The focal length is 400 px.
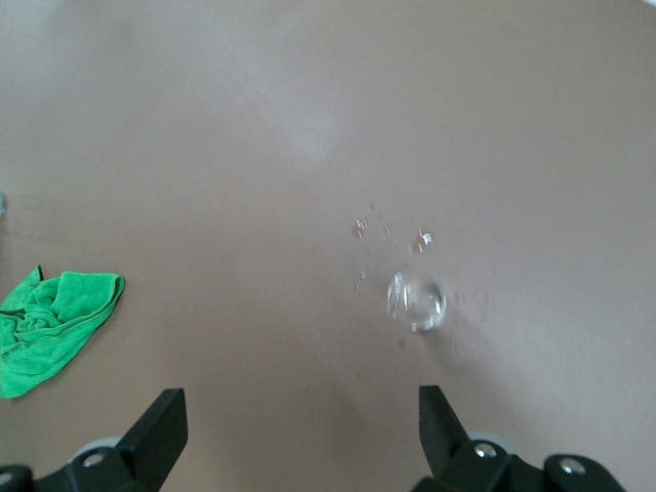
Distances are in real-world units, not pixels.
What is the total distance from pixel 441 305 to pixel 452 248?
59mm

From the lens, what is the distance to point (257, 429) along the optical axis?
16.82 inches

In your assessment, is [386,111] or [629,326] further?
[386,111]

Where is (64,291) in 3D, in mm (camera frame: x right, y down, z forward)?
(-370, 61, 546)

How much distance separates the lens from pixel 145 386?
49.4 cm

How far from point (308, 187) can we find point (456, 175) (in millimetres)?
172

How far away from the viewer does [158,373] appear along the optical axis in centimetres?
49.2

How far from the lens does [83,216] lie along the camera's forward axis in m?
0.61

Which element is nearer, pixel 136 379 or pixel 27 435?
pixel 136 379

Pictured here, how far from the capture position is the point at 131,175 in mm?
598

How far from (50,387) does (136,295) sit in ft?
0.62

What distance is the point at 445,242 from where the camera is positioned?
406 millimetres

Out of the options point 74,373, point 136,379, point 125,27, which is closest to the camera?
point 136,379

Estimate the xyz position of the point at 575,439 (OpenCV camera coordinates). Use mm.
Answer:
(203, 159, 326)

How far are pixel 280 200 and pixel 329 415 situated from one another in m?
0.25

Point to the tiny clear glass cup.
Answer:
[416, 300]

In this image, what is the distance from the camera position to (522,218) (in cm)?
38.5

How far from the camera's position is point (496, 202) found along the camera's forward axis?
0.40 m
